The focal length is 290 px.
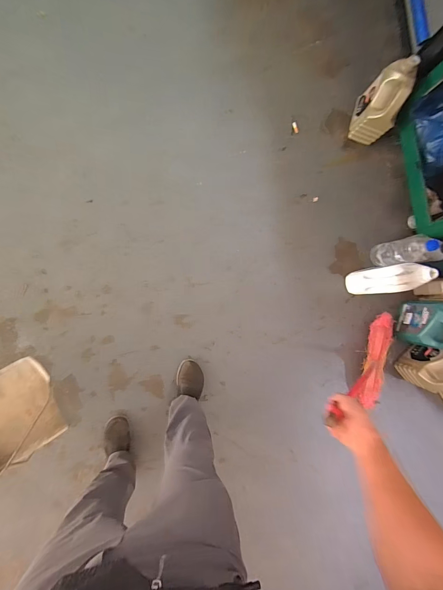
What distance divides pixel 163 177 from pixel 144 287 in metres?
0.452

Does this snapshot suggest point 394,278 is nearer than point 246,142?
Yes

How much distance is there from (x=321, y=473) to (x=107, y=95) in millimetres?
1767

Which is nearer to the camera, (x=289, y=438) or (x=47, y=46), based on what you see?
(x=47, y=46)

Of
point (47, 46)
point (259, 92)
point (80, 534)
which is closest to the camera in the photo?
point (80, 534)

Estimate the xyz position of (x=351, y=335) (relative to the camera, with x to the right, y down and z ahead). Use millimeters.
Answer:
(593, 183, 1306)

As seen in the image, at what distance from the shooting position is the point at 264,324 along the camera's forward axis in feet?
4.093

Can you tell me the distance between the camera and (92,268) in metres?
1.151

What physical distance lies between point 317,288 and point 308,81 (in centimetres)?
96.1

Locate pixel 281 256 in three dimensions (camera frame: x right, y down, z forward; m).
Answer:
(0.268, -0.171, 1.273)

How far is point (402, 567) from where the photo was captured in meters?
0.339

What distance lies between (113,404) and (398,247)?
1.358m

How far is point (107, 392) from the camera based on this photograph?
1.149 metres

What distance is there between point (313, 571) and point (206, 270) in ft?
4.395

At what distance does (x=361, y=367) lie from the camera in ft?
4.187

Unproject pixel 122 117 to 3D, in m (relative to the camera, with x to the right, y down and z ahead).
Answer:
(-0.377, -0.672, 1.089)

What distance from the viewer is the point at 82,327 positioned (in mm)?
1148

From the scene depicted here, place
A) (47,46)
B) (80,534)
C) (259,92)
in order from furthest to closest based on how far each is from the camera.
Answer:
(259,92)
(47,46)
(80,534)

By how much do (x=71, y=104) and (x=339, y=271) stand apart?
4.158 feet

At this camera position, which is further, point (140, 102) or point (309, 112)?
point (309, 112)

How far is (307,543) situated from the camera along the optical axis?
1.226 m

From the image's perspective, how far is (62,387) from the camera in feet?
3.722

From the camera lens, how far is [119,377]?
1.157 metres
